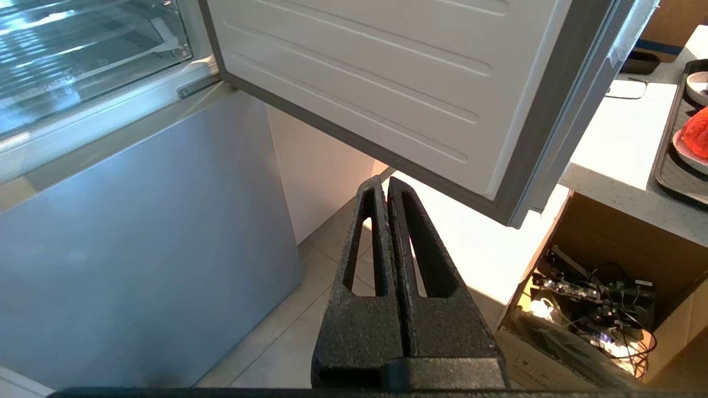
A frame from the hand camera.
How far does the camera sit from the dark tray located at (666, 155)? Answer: approx. 40.4 cm
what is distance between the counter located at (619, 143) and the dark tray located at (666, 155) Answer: approx. 4.7 cm
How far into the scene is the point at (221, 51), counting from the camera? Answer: approx. 57.8 cm
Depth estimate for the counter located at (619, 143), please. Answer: approx. 42.8 cm
